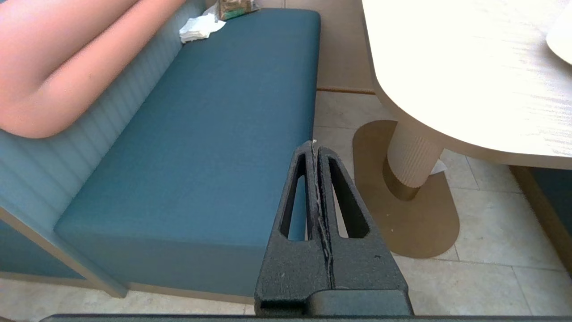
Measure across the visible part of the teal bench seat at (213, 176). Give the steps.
Actual size ~ 111.3 cm
Opposite edges: (137, 282), (319, 30)
Size in the image = sqrt((319 - 137)**2 + (282 - 30)**2) = 311 px
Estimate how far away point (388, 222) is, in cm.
113.3
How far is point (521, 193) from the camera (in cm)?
125.9
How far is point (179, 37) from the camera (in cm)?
110.1
